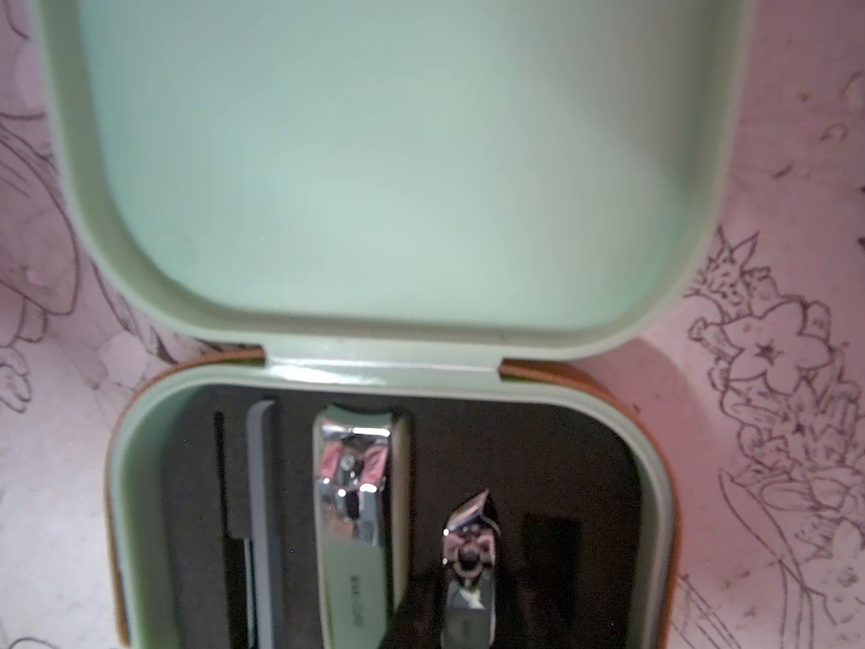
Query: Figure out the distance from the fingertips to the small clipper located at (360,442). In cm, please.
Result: 4.4 cm
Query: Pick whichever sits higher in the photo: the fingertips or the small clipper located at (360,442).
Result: the small clipper located at (360,442)
